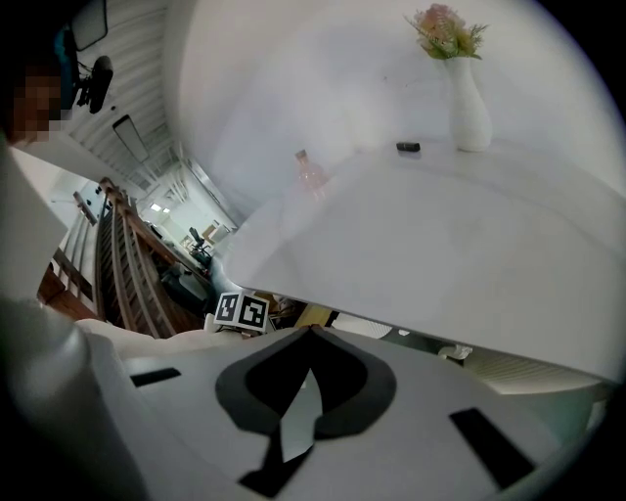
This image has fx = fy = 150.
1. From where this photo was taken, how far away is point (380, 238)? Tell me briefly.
Point (380, 238) lies at roughly 16.6 centimetres from the camera.
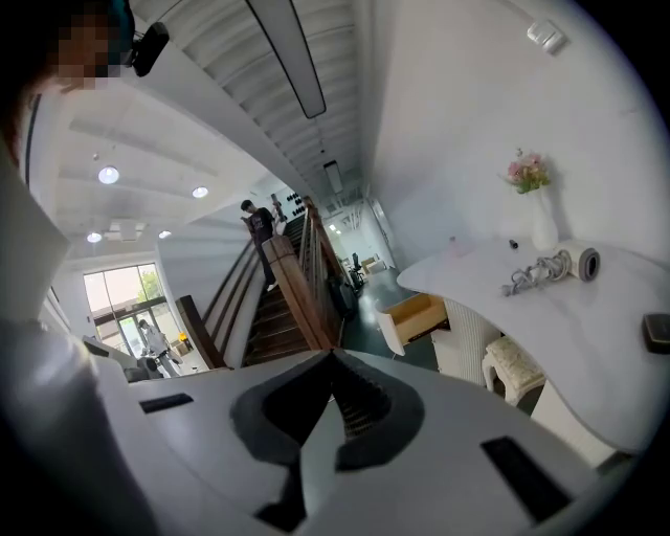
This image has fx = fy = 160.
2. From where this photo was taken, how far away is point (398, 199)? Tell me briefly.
Point (398, 199) lies at roughly 186.5 centimetres from the camera.
